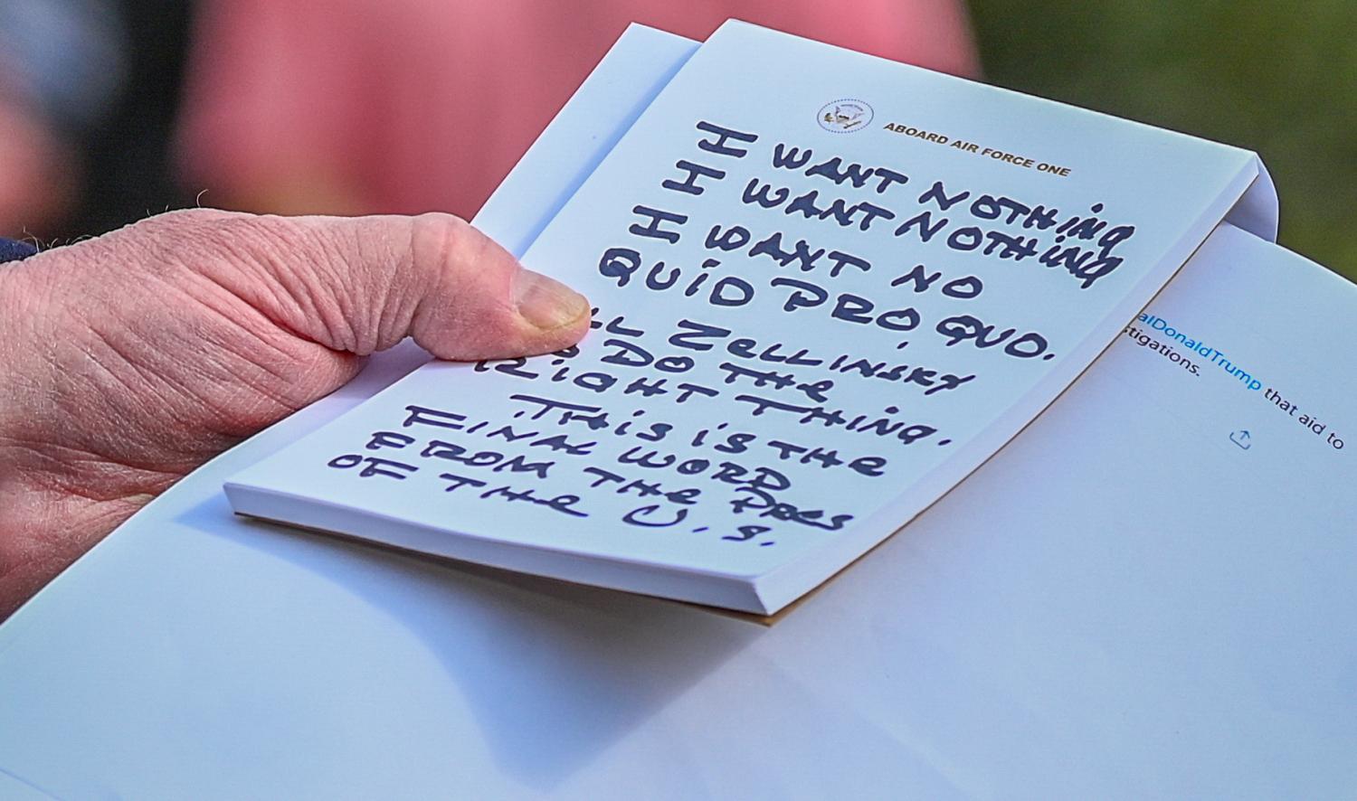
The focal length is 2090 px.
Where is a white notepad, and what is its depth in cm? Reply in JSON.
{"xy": [773, 325], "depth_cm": 36.7}
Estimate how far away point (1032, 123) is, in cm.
39.9
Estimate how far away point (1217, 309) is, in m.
0.376
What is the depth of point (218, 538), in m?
0.342
